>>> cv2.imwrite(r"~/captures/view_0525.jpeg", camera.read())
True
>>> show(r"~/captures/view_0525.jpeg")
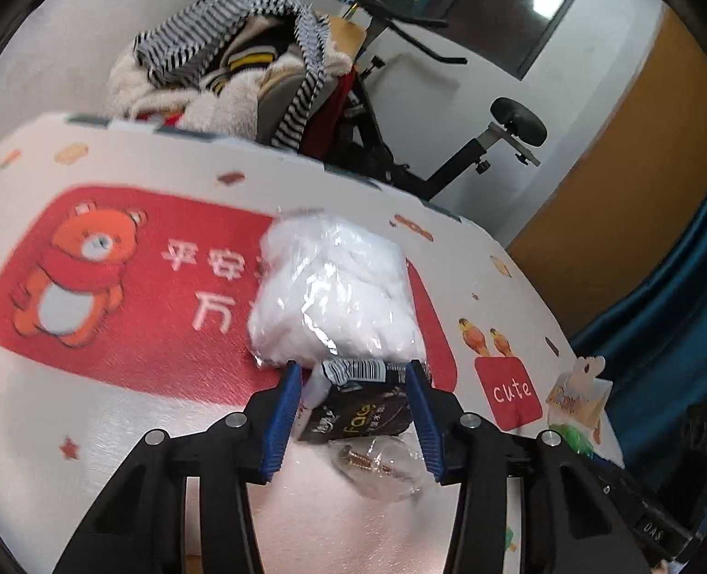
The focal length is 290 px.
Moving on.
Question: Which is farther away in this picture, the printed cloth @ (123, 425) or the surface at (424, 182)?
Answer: The surface at (424, 182)

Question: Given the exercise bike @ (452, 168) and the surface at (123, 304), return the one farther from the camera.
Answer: The exercise bike @ (452, 168)

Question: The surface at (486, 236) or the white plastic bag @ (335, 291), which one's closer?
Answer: The white plastic bag @ (335, 291)

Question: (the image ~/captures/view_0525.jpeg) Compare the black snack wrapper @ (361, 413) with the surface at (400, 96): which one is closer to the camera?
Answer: The black snack wrapper @ (361, 413)

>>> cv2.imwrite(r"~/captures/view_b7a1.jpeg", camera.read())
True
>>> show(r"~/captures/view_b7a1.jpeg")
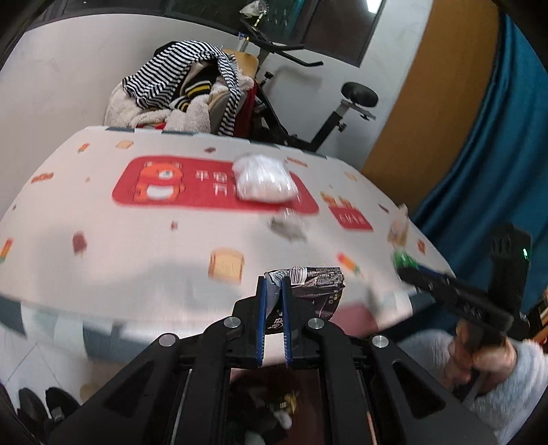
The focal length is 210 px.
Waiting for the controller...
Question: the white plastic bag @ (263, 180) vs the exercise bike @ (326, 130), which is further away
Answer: The exercise bike

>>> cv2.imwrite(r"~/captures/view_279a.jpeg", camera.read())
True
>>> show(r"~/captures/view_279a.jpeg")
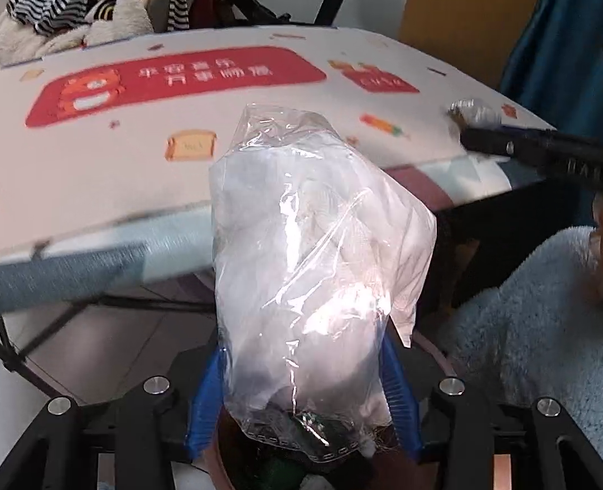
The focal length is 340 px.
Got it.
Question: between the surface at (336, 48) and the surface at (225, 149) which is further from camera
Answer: The surface at (336, 48)

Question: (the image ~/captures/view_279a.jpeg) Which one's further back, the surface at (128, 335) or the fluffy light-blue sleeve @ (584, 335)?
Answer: The surface at (128, 335)

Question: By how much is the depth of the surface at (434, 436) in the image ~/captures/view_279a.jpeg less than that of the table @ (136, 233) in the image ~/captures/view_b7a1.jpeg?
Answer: 6.6 inches

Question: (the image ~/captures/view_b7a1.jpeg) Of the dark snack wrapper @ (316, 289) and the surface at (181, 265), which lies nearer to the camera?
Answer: The dark snack wrapper @ (316, 289)

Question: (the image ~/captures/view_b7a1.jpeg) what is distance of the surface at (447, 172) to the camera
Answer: 22.5 inches

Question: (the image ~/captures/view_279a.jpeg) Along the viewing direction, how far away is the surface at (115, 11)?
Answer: 22.5 inches

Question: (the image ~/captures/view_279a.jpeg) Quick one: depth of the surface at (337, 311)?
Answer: 4.4 inches

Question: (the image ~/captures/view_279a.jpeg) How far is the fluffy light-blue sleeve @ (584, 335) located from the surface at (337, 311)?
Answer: 10.6 inches

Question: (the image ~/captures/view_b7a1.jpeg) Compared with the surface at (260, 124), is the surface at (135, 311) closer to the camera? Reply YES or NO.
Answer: YES

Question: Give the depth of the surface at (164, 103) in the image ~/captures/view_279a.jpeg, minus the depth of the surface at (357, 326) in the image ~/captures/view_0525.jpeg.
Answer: 6.7 inches

